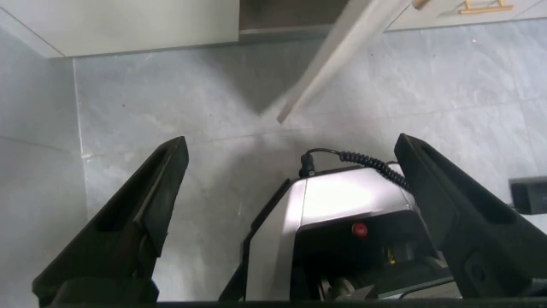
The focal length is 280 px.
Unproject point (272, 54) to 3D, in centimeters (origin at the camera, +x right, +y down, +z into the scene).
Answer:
(0.0, -30.9, 83.6)

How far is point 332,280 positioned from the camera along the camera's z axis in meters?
0.546

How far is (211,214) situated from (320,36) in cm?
62.2

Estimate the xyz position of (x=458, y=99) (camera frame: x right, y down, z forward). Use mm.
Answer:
(624, -192, 923)

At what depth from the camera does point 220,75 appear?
806mm

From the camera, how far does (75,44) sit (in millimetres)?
594

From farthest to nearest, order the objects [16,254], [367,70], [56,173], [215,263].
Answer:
[367,70] → [215,263] → [56,173] → [16,254]

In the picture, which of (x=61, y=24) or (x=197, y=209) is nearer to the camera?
(x=61, y=24)

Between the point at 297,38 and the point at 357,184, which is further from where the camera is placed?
the point at 297,38

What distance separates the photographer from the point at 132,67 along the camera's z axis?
770 mm

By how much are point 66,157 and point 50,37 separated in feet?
0.897

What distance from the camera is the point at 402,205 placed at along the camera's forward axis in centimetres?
57.7

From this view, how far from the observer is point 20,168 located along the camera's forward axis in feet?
1.731

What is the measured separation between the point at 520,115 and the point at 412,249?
0.763 metres

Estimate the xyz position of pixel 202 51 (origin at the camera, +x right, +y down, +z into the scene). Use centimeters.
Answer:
(-20.3, -30.5, 80.4)

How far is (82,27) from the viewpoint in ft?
1.789

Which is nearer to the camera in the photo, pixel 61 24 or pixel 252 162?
pixel 61 24

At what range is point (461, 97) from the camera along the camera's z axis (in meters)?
0.927

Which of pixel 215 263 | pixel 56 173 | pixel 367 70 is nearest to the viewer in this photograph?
pixel 56 173

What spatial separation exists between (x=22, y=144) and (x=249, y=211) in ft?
1.704

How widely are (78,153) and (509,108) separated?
135.7 cm

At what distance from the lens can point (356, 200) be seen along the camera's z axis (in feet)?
1.851

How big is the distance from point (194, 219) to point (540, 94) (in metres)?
1.251
